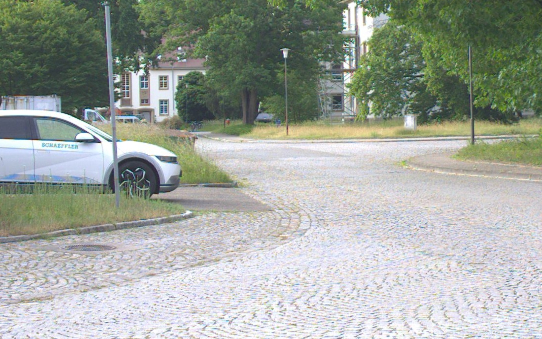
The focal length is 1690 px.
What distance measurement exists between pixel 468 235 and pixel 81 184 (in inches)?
263

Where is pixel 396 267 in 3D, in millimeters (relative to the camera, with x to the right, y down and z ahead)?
(1236, 955, 16575)

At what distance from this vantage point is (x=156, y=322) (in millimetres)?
12489

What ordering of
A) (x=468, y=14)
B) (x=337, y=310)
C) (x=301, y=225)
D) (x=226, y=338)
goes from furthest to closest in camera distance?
(x=468, y=14), (x=301, y=225), (x=337, y=310), (x=226, y=338)

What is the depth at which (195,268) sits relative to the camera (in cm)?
1857

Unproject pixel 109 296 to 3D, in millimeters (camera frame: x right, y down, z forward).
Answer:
(-1468, 1142, 15401)

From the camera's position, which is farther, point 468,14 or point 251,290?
point 468,14

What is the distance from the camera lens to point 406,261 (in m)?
17.2

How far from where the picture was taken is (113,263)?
748 inches

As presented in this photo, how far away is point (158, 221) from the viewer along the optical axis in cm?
2366

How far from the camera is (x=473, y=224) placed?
2289 centimetres

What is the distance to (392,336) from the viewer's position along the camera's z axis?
11.3 metres

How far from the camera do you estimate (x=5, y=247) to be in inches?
818

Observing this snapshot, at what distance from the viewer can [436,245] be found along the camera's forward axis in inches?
769

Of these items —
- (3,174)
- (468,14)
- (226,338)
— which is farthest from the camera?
(468,14)

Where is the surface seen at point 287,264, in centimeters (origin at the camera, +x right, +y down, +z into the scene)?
(17, 100, 1787)

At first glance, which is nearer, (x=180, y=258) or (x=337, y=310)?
(x=337, y=310)

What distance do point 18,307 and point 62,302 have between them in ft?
1.38

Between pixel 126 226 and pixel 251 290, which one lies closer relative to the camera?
pixel 251 290

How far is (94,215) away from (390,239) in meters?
4.47

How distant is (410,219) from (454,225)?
6.84 feet

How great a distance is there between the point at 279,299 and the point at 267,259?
5440mm

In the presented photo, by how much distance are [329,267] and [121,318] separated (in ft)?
14.9
